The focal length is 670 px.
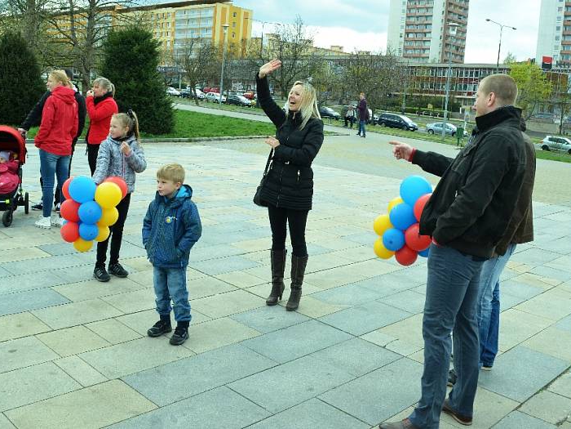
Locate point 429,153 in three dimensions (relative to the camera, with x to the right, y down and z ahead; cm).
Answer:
(94, -40, 438)

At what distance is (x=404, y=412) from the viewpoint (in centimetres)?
429

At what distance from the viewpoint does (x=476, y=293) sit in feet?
13.0

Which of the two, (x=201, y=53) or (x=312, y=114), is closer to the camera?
(x=312, y=114)

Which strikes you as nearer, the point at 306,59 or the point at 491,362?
the point at 491,362

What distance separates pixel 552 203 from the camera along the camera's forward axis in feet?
50.2

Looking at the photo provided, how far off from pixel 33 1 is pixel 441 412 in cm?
3064

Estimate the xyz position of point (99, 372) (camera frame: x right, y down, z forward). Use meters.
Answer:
(-1.27, 1.07, 4.52)

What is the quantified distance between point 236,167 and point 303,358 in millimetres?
11722

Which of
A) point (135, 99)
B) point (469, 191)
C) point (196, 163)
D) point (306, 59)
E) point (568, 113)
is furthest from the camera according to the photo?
point (568, 113)

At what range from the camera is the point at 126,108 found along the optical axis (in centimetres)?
2229

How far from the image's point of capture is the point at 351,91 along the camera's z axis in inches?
2371

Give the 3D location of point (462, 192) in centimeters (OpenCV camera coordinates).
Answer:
(96, -12, 362)

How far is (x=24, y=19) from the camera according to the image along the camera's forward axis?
29.6 m

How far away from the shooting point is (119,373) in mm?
4534

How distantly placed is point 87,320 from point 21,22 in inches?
1102

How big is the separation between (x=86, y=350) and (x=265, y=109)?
2.65m

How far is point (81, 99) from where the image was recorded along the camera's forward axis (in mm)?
9728

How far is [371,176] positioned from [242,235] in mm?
8325

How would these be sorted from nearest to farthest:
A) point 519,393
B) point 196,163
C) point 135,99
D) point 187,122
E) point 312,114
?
point 519,393 < point 312,114 < point 196,163 < point 135,99 < point 187,122

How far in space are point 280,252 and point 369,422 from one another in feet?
7.84

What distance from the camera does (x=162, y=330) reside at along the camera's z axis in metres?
5.27

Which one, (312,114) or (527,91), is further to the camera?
(527,91)
